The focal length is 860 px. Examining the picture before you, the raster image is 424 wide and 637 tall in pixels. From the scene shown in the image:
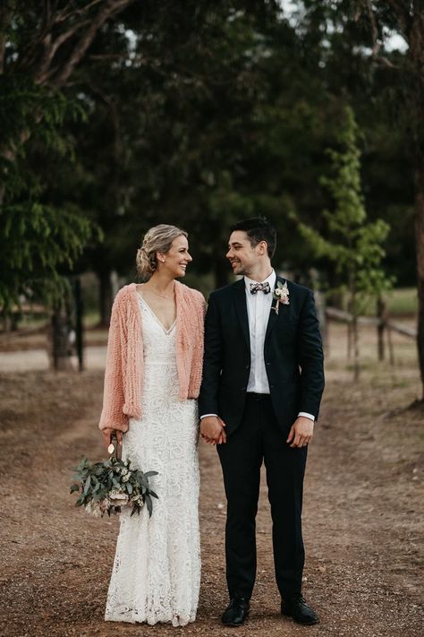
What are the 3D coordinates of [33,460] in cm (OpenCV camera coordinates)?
(-200, 158, 963)

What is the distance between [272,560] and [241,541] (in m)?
1.31

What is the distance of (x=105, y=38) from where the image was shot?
13266 millimetres

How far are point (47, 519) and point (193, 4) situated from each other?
8.10 m

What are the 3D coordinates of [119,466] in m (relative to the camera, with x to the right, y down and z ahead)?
(-0.51, 0.82, 4.75)

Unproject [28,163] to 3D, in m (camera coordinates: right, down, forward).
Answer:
(-3.24, -2.73, 15.14)

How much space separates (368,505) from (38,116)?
5.86 m

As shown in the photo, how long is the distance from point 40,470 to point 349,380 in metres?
8.54

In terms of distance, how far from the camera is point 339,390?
15141mm

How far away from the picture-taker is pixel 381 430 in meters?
11.3

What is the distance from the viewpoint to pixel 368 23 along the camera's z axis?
1064 cm

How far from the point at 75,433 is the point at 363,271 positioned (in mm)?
7313

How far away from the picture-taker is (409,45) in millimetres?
11273

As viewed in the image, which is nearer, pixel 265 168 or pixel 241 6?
pixel 241 6

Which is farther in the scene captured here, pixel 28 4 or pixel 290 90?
pixel 290 90

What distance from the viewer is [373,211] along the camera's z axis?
3412cm

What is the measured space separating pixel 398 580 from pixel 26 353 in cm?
1961

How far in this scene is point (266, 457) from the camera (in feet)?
16.1

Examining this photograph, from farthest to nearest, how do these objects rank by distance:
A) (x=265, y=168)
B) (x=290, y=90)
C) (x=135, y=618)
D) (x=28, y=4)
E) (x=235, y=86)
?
(x=265, y=168)
(x=290, y=90)
(x=235, y=86)
(x=28, y=4)
(x=135, y=618)

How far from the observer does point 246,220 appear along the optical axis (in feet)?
16.0

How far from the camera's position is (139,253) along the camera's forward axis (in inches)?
194

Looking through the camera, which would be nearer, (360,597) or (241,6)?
(360,597)

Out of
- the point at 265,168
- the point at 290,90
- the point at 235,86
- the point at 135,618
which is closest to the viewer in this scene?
the point at 135,618
